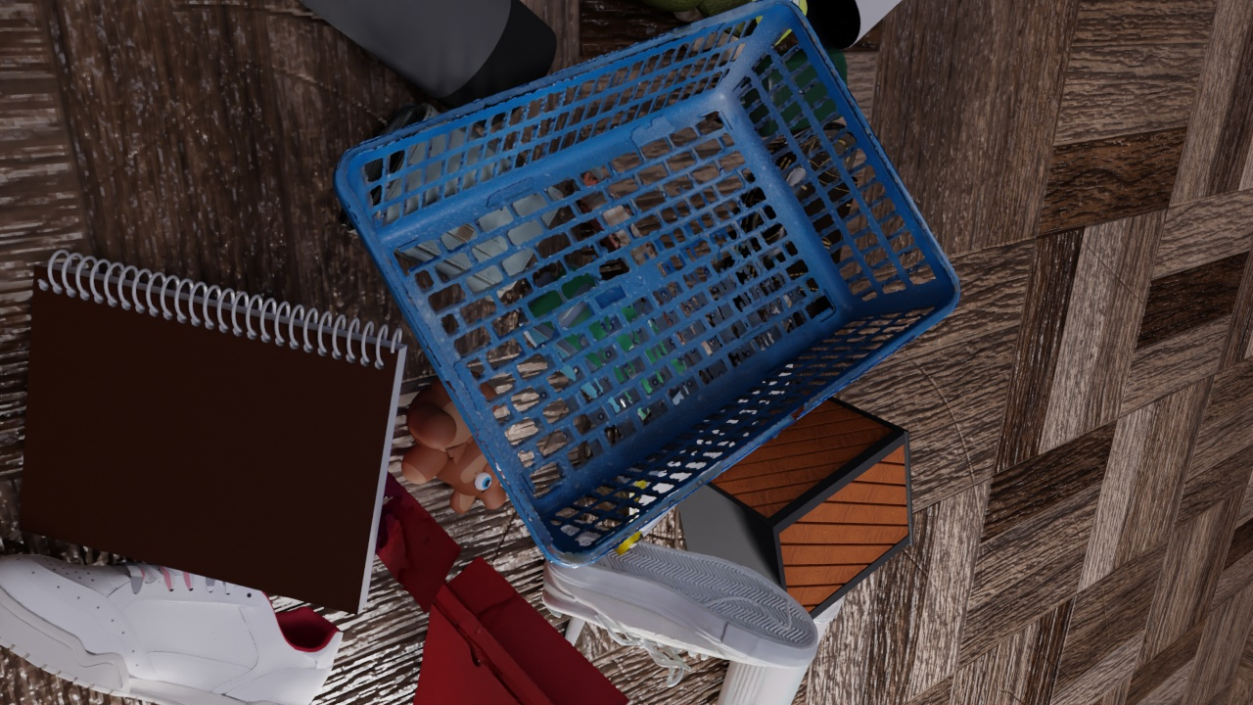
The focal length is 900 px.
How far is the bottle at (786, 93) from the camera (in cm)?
73.7
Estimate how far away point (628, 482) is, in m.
0.757
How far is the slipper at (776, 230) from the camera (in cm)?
80.8
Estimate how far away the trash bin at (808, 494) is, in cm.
86.6
